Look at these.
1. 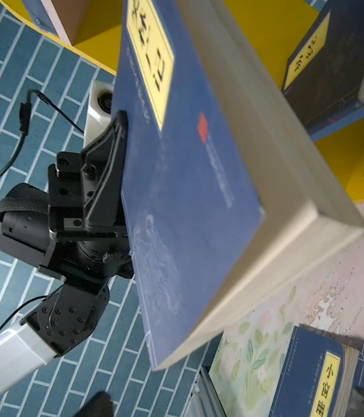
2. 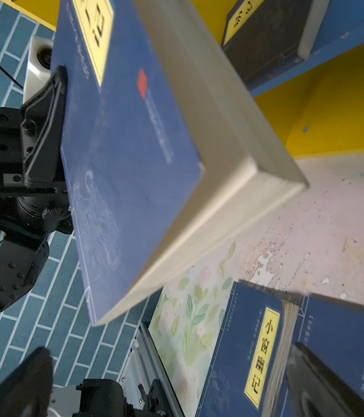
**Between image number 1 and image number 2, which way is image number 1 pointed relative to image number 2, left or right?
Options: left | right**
left

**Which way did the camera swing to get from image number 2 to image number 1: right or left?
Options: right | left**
left

